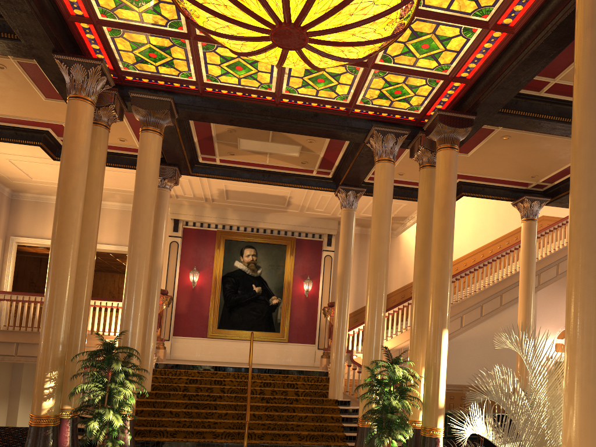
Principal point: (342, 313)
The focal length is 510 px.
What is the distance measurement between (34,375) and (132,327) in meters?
12.1

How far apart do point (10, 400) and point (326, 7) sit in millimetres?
16246

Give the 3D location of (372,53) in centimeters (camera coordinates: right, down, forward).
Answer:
(43, -358, 695)

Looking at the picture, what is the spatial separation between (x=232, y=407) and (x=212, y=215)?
734cm

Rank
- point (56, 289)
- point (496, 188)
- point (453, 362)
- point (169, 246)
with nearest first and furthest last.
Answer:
point (56, 289) < point (496, 188) < point (453, 362) < point (169, 246)

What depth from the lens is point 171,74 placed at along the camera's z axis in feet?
26.1

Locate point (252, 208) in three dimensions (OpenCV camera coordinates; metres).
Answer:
(-2.69, -3.26, 15.64)

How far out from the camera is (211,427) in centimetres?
1015

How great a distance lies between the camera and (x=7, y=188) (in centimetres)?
1501

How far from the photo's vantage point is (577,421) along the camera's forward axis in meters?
3.06

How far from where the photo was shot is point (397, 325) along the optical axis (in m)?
17.3

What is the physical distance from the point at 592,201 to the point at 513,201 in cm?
969

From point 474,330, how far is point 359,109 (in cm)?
733

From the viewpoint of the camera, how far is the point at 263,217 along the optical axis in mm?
16103

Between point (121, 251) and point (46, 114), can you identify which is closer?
point (46, 114)

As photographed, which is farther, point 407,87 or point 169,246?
point 169,246

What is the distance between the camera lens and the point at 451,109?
27.9 feet

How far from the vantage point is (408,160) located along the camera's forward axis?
10934 millimetres

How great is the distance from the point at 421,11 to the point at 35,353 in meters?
10.8

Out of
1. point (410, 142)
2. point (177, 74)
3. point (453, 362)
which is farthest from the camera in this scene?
point (453, 362)

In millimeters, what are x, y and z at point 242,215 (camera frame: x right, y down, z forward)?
(-3058, -3095, 15980)

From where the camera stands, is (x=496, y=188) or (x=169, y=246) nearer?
(x=496, y=188)

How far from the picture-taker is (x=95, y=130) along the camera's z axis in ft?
26.1
